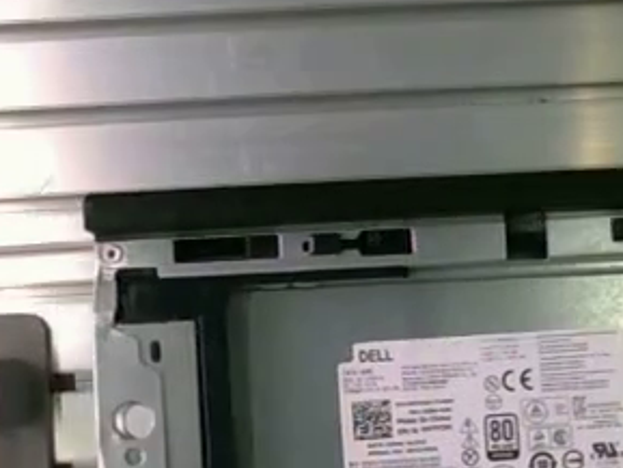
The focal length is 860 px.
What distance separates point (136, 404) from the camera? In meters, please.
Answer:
Somewhere near 0.207 m.
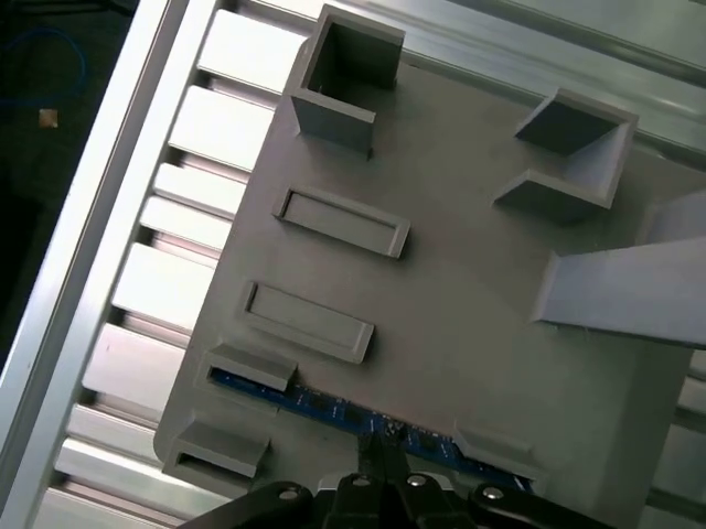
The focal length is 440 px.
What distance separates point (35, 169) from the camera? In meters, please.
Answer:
Somewhere near 0.969 m.
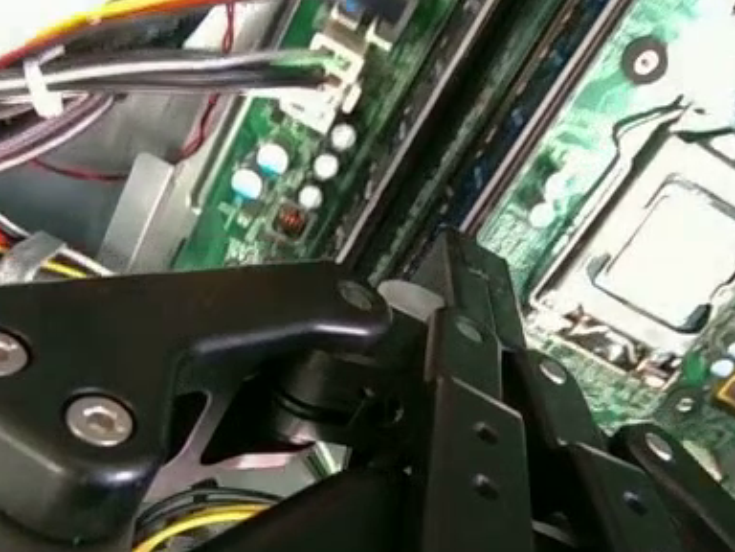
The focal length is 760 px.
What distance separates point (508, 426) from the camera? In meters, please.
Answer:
Somewhere near 0.097 m.
